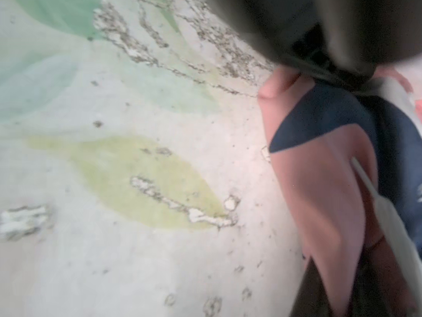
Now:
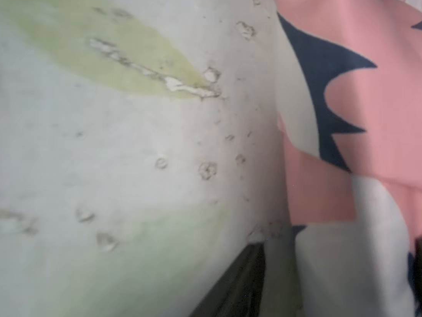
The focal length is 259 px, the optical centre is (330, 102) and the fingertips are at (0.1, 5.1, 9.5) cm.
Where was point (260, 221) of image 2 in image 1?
out of view
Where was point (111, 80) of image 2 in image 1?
[143, 216]
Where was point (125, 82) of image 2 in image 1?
[154, 216]
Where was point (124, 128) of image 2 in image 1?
[144, 264]
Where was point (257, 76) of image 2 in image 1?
[275, 200]
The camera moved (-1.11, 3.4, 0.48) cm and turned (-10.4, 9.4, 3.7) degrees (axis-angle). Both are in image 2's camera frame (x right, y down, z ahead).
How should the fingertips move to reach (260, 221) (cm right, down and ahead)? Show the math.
Same point in image 1: out of view, so can't triangulate
Estimated depth ≈ 10.4 cm
Right of the camera ≈ -2.8 cm
Down from the camera ≈ 4.5 cm
Offset = (right, down, depth) − fingertips = (-2.8, 4.5, 10.4) − (0.1, 5.1, 9.5) = (-2.9, -0.6, 0.9) cm
Between the fingers? maybe
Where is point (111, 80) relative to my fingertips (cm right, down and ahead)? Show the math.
Same point in image 1: (143, 216)
Lens distortion: small, but non-square pixels can throw off triangulation
Estimated depth ≈ 8.5 cm
Right of the camera = (x − centre x) × depth ÷ focal length = (111 − 330) × 8.5 ÷ 259 = -7.2 cm
Down from the camera = (y − centre y) × depth ÷ focal length = (80 − 102) × 8.5 ÷ 259 = -0.7 cm
Offset = (right, down, depth) − fingertips = (-7.2, -0.7, 8.5) − (0.1, 5.1, 9.5) = (-7.3, -5.8, -1.0) cm
Between the fingers? no
